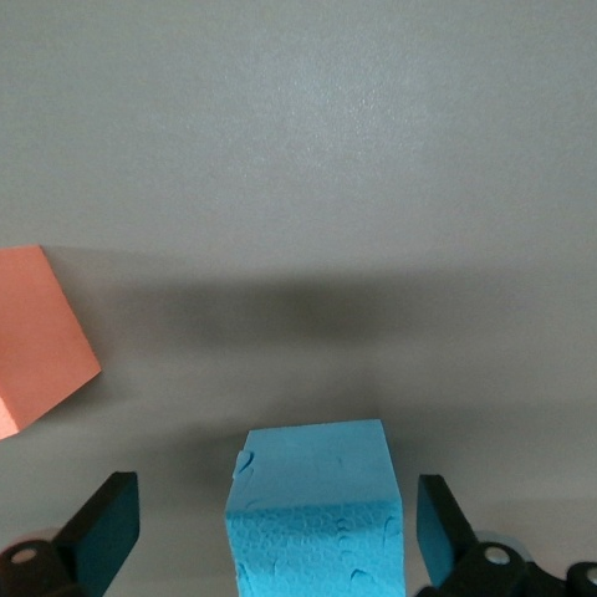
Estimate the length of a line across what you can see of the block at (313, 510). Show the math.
True size ≈ 5.6 cm
Edge pixels: (225, 513), (400, 508)
Size in pixels = √((400 − 225)² + (513 − 508)²) = 175 px
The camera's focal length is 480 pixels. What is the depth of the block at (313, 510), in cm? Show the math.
Depth = focal length × true size / size in pixels = 480 × 5.6 / 175 = 15.4 cm
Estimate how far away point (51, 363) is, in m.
0.178
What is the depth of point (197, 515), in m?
0.225
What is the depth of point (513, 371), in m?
0.210
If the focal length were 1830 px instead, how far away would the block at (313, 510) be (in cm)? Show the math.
Depth = focal length × true size / size in pixels = 1830 × 5.6 / 175 = 58.6 cm
